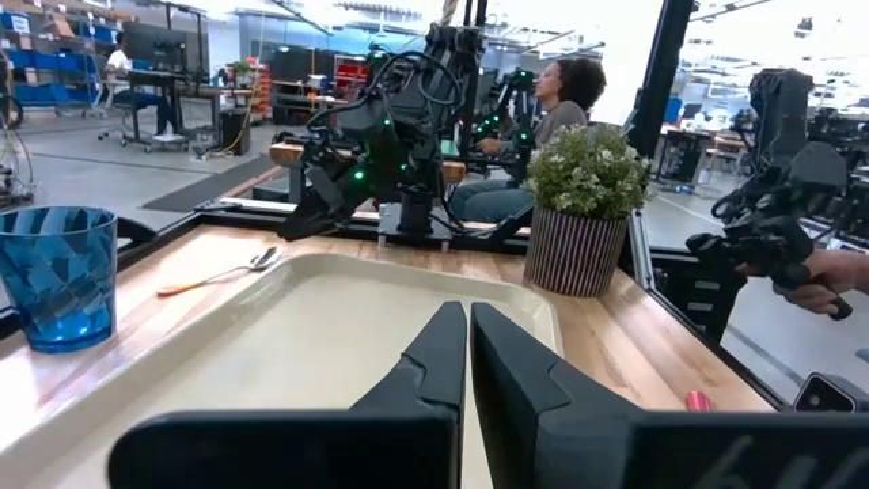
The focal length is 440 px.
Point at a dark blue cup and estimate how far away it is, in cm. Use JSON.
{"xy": [59, 239], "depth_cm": 35.2}
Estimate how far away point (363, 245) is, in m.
0.718
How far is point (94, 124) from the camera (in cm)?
465.6
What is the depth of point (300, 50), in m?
4.465
